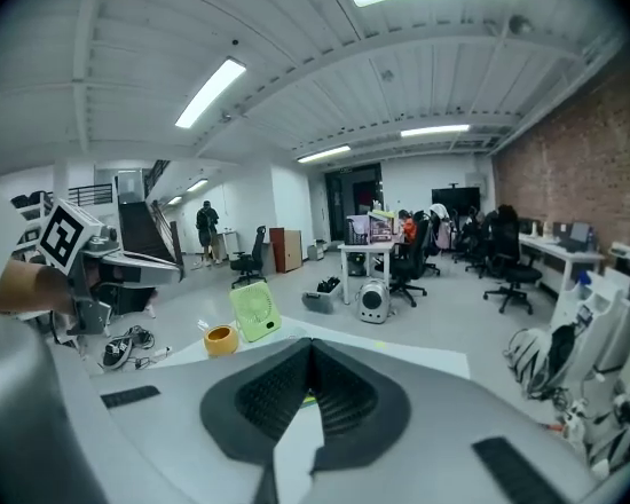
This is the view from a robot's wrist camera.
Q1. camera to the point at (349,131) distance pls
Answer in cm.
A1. 315.8 cm

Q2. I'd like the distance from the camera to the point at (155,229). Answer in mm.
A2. 4968 mm

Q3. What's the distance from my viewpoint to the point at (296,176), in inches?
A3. 164.8 in

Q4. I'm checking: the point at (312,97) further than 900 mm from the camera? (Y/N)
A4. Y

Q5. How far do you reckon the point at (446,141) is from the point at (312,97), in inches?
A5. 123.4 in

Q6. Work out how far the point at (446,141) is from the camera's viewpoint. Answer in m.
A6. 3.005 m

